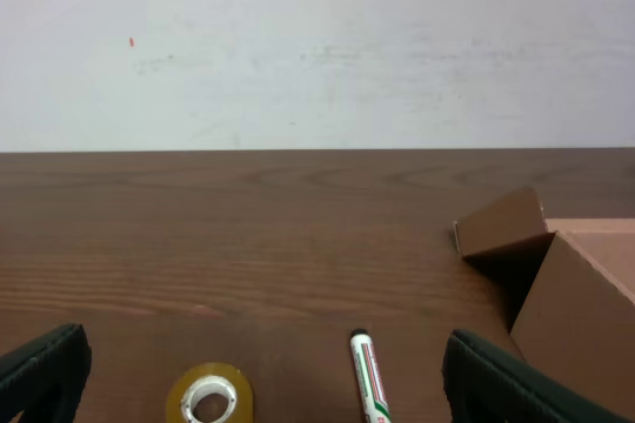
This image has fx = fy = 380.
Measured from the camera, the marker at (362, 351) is 10.6 inches away.
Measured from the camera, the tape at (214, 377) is 9.9 inches away.
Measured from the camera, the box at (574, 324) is 9.0 inches away.
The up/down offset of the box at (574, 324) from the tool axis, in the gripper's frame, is 3.5 inches down.
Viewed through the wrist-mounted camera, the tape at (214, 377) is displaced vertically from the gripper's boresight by 5.4 inches down.
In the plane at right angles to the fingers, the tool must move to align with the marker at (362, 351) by 2.8 inches to the right and 5.3 inches down.
